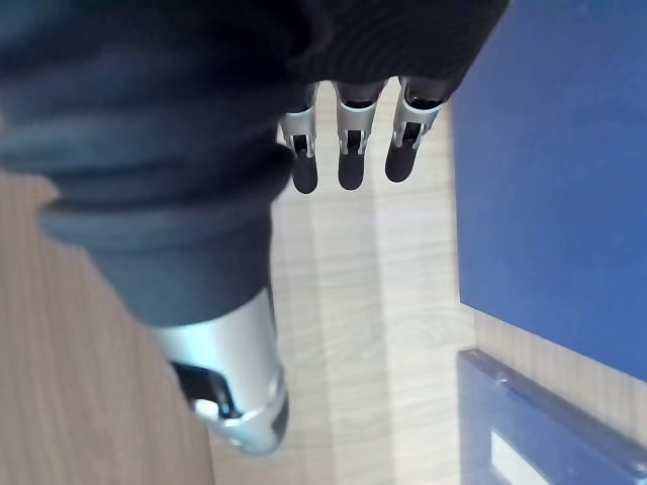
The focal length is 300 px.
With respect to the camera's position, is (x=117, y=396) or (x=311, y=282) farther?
(x=311, y=282)

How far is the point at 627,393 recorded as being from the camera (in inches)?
8.63

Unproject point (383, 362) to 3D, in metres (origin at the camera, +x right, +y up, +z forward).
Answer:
(0.093, -0.148, 0.417)

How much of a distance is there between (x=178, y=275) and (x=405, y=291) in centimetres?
38.8

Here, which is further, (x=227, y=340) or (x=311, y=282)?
(x=311, y=282)

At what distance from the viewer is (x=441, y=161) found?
15.58 inches

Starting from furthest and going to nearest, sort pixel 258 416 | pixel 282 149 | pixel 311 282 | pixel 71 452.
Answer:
pixel 311 282 > pixel 71 452 > pixel 258 416 > pixel 282 149

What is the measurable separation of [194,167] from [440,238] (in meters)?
0.407

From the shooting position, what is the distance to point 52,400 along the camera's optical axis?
18.9cm

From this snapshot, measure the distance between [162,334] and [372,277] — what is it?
1.153ft

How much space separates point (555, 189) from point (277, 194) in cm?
25.1

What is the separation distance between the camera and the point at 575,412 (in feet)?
0.847

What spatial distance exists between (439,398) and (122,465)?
37.5 cm

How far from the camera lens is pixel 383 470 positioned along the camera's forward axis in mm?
427

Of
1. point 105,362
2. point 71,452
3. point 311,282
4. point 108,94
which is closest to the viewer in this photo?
point 108,94

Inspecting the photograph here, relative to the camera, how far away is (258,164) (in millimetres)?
57

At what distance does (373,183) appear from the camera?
0.386m

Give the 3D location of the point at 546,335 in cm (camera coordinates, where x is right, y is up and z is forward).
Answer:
(18.5, -6.6, 24.5)

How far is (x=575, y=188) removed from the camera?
0.213 m

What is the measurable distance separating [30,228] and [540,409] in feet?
1.381

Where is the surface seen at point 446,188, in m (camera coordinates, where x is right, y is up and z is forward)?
(0.171, 0.085, 0.401)

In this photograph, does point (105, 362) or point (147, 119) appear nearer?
point (147, 119)

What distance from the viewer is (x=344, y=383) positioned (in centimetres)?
41.0
